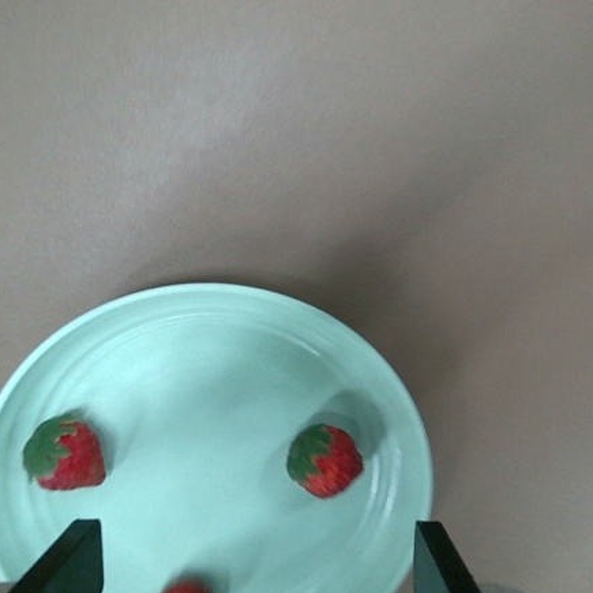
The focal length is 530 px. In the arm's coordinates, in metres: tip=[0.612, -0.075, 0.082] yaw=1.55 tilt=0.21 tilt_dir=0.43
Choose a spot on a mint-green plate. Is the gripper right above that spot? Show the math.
Mint-green plate: at (195, 342)
Where the gripper would land: (254, 418)
Gap right in the picture ≈ -0.024 m
Gap up in the picture ≈ 0.038 m
Picture right, in the arm's axes = (cos(yaw), sin(yaw)) = (cos(1.55), sin(1.55)) = (0.021, 1.000)
Picture up, in the arm's axes = (-sin(yaw), cos(yaw)) = (-1.000, 0.021)
Move = gap right × picture right + gap up × picture up = -0.024 × (0.021, 1.000) + 0.038 × (-1.000, 0.021) = (-0.039, -0.023) m
Target = tip + move = (0.612, -0.075) + (-0.039, -0.023) = (0.573, -0.098) m
Distance to move = √((-0.039)² + (-0.023)²) = 0.045 m
Lined up (within 0.02 m)? 0.045 ≥ 0.02, so no
